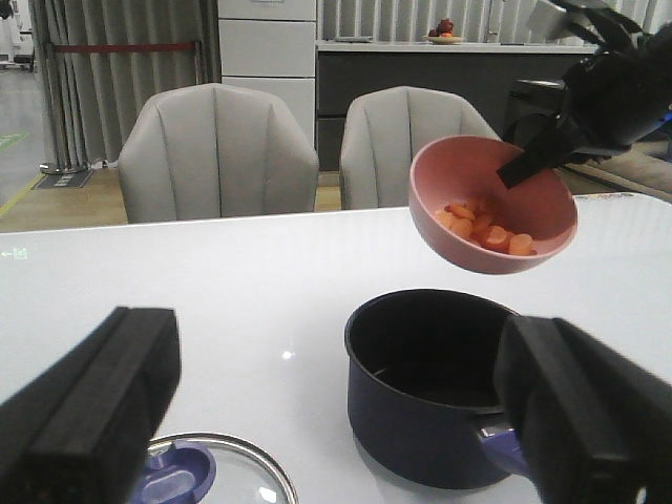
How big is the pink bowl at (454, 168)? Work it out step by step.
Real size ~ 13.0 cm
Opposite edges: (410, 204), (574, 204)
Apparent size = 574 - 410 = 164 px
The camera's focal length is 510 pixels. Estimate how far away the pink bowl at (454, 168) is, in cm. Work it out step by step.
Distance from the camera = focal length * real size / apparent size = 510 * 13.0 / 164 = 40.4 cm
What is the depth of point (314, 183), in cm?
132.5
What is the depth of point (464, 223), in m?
0.432
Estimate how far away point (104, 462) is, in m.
0.074
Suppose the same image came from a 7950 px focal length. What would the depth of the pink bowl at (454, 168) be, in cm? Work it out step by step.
Distance from the camera = focal length * real size / apparent size = 7950 * 13.0 / 164 = 630.2 cm
